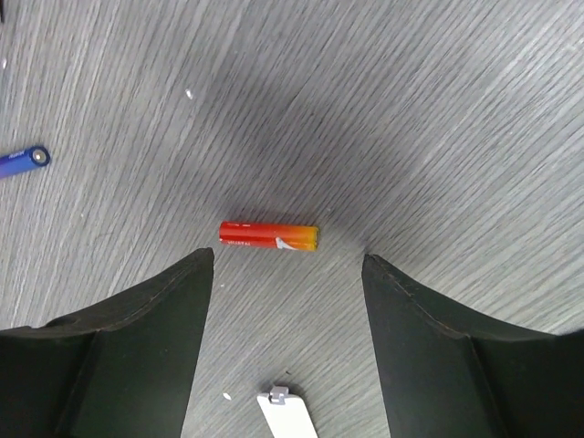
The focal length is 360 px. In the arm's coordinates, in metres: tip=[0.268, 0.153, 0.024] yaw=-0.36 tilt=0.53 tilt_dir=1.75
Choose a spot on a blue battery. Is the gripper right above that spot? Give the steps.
Blue battery: pixel (35, 157)
Going straight down, the gripper lands at: (294, 249)
Error right in the image: about -0.123 m
Error up in the image: about 0.035 m
Image right, in the arm's axes = (cos(yaw), sin(yaw)) = (cos(-0.36), sin(-0.36)) = (0.936, -0.352)
Image up, in the arm's axes = (-sin(yaw), cos(yaw)) = (0.352, 0.936)
Move = error right * image right + error up * image up = -0.123 * (0.936, -0.352) + 0.035 * (0.352, 0.936) = (-0.103, 0.076) m
Goal = tip + move = (0.268, 0.153) + (-0.103, 0.076) = (0.165, 0.229) m
Distance to move = sqrt((-0.103)^2 + 0.076^2) = 0.128 m
Lined up (within 0.02 m)? 0.128 >= 0.02, so no
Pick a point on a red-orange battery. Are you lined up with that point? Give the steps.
Red-orange battery: pixel (234, 233)
Going straight down, the gripper lands at: (294, 249)
Error right in the image: about -0.024 m
Error up in the image: about 0.008 m
Image right, in the arm's axes = (cos(yaw), sin(yaw)) = (cos(-0.36), sin(-0.36)) = (0.936, -0.352)
Image up, in the arm's axes = (-sin(yaw), cos(yaw)) = (0.352, 0.936)
Move = error right * image right + error up * image up = -0.024 * (0.936, -0.352) + 0.008 * (0.352, 0.936) = (-0.020, 0.016) m
Goal = tip + move = (0.268, 0.153) + (-0.020, 0.016) = (0.248, 0.169) m
Distance to move = sqrt((-0.020)^2 + 0.016^2) = 0.026 m
Lined up (within 0.02 m)? 0.026 >= 0.02, so no
